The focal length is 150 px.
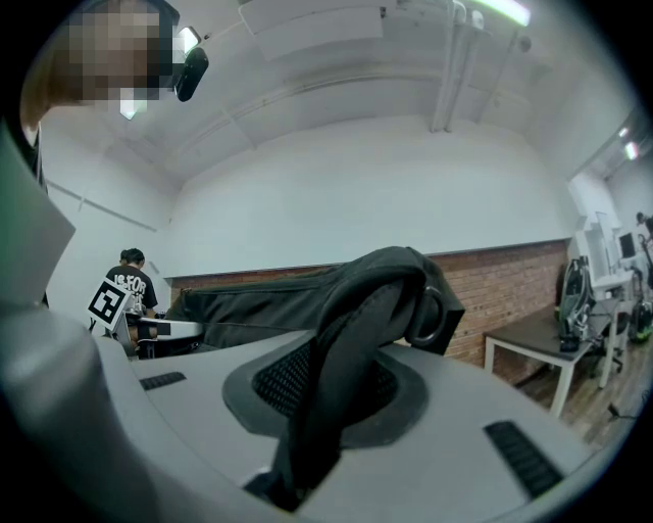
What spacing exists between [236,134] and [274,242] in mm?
1526

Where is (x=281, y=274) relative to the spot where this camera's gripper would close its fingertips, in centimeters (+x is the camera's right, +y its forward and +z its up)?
(-39.9, 120.4, -7.9)

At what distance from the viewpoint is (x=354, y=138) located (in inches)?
50.56

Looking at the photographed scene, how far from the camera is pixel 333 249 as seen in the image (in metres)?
1.122

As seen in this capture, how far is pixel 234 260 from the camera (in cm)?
132.2

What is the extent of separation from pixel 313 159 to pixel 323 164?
140 millimetres

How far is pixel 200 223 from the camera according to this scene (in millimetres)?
1574

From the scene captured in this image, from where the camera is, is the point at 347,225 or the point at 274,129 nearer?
the point at 347,225

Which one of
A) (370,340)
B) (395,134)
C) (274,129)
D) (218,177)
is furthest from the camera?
(218,177)

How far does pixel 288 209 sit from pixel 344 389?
4.443ft

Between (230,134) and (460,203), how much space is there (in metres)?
2.511

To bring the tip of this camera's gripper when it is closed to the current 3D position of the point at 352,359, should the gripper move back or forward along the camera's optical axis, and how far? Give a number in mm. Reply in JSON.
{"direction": "back", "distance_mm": 32}

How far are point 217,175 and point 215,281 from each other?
1424 millimetres

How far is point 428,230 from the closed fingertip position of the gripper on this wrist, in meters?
1.177

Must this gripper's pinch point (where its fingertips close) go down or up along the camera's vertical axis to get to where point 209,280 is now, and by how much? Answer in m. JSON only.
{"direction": "down", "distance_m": 0.192}

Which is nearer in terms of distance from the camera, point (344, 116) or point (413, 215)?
point (413, 215)

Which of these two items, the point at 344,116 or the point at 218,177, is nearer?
the point at 344,116

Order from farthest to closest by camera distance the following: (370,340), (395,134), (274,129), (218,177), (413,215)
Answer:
(218,177), (274,129), (395,134), (413,215), (370,340)

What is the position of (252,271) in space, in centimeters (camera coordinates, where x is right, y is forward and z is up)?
(-66.2, 128.0, -10.6)

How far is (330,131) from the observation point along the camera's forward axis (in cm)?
137.3

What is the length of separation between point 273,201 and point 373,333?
1479mm

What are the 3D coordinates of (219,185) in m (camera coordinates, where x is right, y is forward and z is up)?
(-1.368, 1.615, 0.940)

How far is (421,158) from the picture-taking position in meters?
1.095

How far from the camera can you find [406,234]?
1.019 m

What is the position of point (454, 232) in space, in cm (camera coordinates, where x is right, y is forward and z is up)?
(93.7, 93.8, 19.8)

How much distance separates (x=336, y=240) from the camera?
1.129 meters

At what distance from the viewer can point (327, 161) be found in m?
1.292
